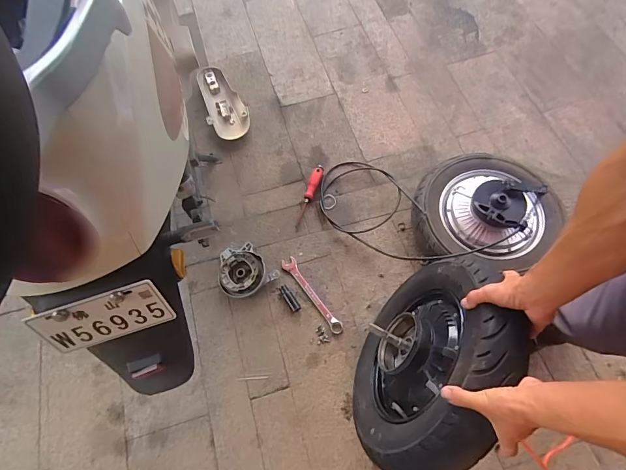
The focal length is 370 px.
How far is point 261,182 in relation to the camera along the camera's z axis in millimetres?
1093

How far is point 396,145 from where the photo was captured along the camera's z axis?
1135 millimetres

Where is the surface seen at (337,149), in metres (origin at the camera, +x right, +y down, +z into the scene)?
(0.075, -0.264, 1.130)

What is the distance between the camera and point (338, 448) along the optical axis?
2.670 feet

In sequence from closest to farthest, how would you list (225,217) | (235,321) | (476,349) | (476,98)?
(476,349), (235,321), (225,217), (476,98)

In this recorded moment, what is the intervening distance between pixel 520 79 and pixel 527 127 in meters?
0.186

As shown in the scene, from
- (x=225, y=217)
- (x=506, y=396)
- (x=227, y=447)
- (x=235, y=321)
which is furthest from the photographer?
(x=225, y=217)

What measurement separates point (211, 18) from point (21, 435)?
1.370m

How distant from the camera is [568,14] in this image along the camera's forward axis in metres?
1.326

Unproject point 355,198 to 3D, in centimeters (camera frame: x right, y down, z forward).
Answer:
(12.2, -10.5, 106.3)

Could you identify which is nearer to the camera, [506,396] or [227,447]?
[506,396]

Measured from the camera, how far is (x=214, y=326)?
3.061 feet

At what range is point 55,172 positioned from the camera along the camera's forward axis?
15.94 inches

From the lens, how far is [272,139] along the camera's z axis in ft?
3.756

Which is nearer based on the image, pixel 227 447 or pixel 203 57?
pixel 227 447

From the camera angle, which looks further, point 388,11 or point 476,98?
point 388,11

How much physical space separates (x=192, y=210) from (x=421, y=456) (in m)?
0.604

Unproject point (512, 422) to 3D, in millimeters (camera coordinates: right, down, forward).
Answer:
(245, 230, 452)

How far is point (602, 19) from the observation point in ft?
4.276

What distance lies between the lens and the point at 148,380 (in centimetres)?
62.7

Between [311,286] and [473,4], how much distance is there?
1.218 meters

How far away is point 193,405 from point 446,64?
50.26 inches

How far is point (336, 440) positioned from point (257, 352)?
0.268m
